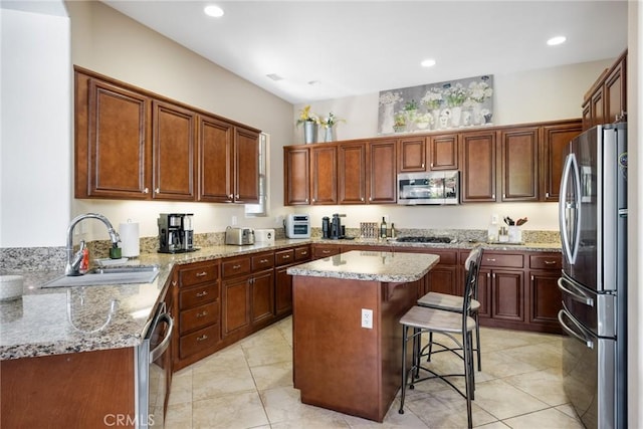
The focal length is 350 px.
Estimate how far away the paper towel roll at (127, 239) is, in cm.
289.1
